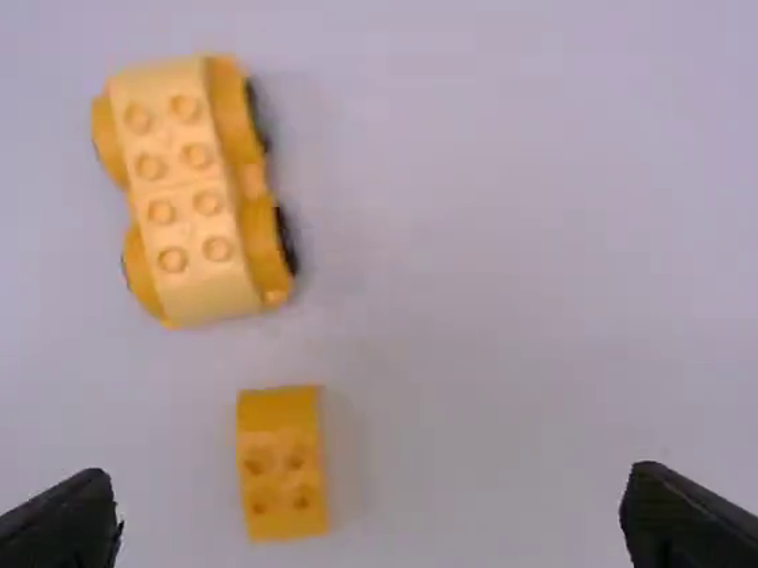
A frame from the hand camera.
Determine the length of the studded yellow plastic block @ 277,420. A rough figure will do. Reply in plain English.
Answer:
A ruler laid along the studded yellow plastic block @ 277,420 would read about 0.06 metres.
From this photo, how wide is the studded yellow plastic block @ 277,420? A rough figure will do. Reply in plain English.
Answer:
The real-world width of the studded yellow plastic block @ 277,420 is close to 0.03 metres.
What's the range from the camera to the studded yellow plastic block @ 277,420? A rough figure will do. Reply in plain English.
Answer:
Relative to the camera, the studded yellow plastic block @ 277,420 sits at a depth of 0.20 metres.
